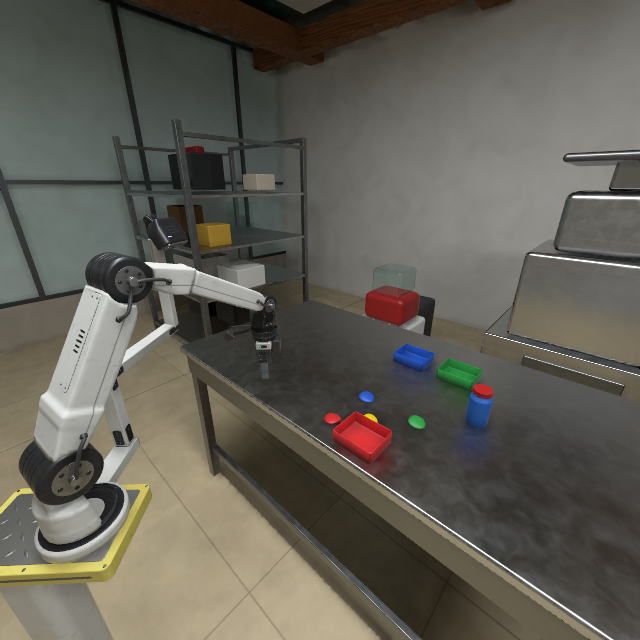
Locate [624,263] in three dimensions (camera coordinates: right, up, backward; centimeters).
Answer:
(141.7, 26.3, -147.5)

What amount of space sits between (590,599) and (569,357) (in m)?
1.38

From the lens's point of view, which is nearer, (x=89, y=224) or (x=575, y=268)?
(x=575, y=268)

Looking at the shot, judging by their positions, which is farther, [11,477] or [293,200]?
[293,200]

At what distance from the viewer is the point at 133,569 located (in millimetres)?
1413

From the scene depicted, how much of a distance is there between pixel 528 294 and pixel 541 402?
2.728ft

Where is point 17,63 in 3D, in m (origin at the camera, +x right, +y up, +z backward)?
(-2.705, 2.294, -2.834)

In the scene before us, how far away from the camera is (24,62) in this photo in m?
2.86

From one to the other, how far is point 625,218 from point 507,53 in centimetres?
243.3

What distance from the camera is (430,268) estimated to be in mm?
3975

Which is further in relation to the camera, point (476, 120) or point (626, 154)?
point (476, 120)

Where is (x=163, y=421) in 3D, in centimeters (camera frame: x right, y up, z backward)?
(-113.4, -73.6, -229.6)

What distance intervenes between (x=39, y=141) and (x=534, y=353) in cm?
454.9

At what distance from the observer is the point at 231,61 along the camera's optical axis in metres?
4.18

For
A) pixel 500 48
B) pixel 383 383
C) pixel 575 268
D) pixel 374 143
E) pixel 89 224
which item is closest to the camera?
pixel 383 383

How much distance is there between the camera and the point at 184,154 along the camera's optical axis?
2316mm

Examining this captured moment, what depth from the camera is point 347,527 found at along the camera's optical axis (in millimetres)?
1587

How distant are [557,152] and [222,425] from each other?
3.68m

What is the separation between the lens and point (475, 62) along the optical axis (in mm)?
3069

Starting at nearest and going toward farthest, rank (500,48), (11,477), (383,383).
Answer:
(383,383) < (11,477) < (500,48)

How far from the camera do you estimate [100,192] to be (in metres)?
3.52

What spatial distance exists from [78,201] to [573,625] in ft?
14.93

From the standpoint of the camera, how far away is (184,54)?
3.77 metres
